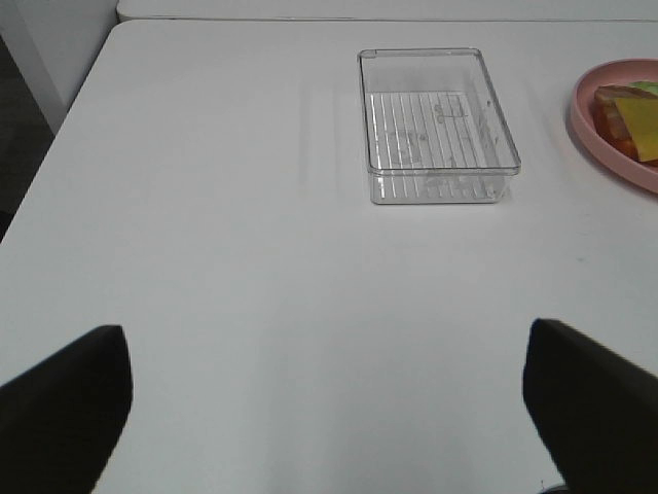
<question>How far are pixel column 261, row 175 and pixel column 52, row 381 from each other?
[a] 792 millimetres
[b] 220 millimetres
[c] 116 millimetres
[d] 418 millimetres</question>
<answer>d</answer>
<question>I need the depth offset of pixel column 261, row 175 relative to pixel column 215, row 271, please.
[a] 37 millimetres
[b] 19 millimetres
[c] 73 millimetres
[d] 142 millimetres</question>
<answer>c</answer>
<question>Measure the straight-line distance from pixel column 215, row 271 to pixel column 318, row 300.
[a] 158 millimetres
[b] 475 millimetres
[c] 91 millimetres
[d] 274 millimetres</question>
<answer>c</answer>
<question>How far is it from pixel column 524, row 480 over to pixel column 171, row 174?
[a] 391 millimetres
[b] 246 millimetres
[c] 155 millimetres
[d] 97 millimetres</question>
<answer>a</answer>
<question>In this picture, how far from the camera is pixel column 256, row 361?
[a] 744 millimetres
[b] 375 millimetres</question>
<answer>b</answer>
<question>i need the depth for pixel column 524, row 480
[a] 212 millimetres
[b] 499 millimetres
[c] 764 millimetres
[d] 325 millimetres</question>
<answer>d</answer>
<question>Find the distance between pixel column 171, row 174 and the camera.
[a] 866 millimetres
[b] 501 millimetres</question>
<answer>b</answer>
